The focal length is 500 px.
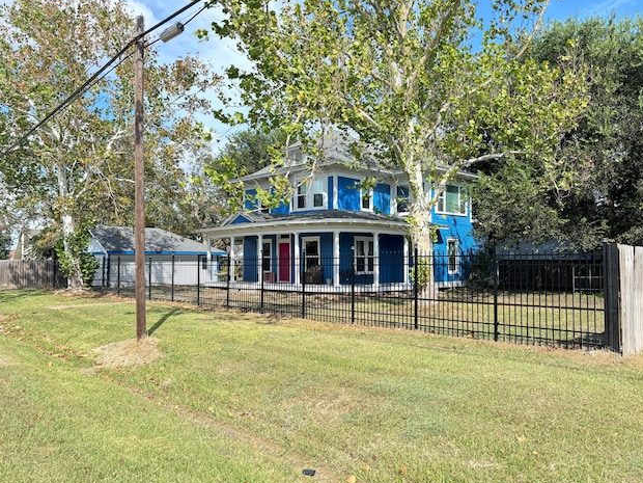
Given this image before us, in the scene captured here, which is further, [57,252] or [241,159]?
[241,159]

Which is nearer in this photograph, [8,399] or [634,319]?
[8,399]

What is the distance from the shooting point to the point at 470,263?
12456mm

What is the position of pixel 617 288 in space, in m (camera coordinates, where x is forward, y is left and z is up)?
(8.18, -4.84, -0.76)

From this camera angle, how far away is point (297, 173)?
24098mm

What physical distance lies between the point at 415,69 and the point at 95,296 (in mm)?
16534

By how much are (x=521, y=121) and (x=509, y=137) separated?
1.36 m

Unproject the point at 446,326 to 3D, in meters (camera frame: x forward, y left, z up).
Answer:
(11.78, -2.94, -2.00)

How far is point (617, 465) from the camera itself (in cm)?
436

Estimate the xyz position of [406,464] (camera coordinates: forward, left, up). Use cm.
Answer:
(458, -77, -203)

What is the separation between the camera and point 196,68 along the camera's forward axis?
23.2 m

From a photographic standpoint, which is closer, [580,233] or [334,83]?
[334,83]

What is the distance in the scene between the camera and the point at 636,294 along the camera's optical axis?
8.61m

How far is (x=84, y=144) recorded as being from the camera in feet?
74.8

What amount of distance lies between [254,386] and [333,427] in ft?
6.31

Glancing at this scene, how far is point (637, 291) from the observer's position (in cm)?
867

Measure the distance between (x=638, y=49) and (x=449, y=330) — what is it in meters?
18.1

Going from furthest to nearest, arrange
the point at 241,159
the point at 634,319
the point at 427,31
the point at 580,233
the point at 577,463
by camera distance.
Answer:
the point at 241,159
the point at 580,233
the point at 427,31
the point at 634,319
the point at 577,463

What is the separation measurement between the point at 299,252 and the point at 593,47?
52.1ft

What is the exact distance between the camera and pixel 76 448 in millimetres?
4904

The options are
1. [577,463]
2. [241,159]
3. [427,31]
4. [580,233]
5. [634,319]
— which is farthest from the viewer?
[241,159]

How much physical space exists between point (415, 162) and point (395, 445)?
12.2 meters

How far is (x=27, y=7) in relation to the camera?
2074 centimetres
